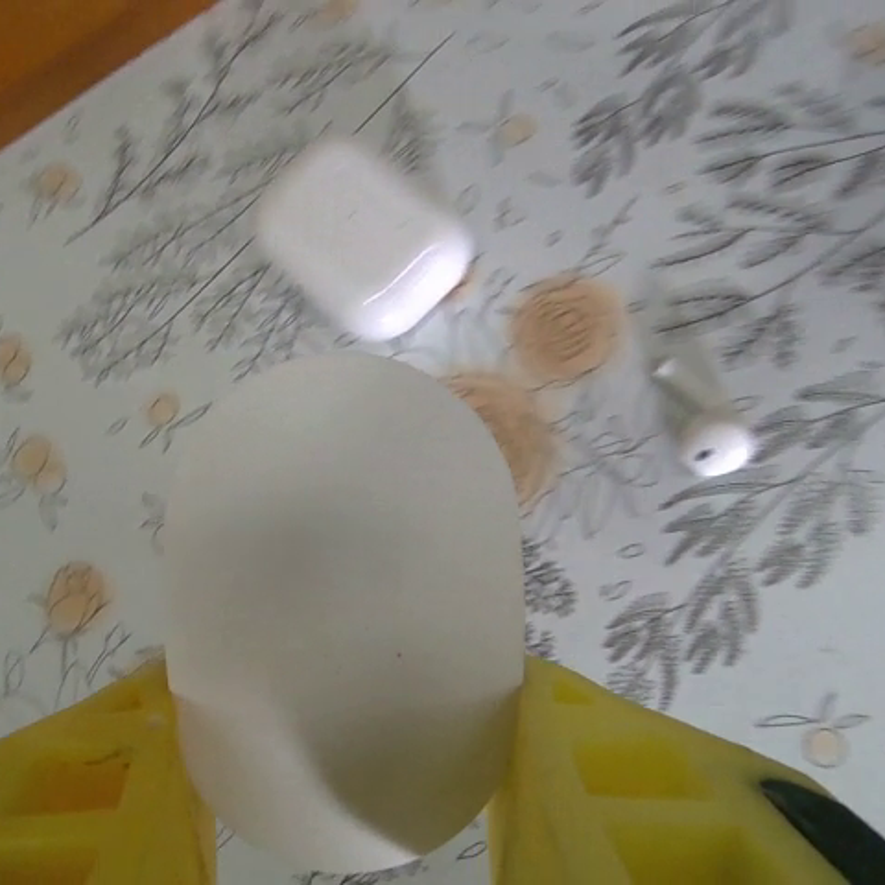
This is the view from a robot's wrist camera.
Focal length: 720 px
Vertical direction of the earbud at pixel (716, 443) from the white charging case at pixel (367, 247) in the frame: down
The earbud at pixel (716, 443) sits, compared with the white charging case at pixel (367, 247), to the right in the photo.
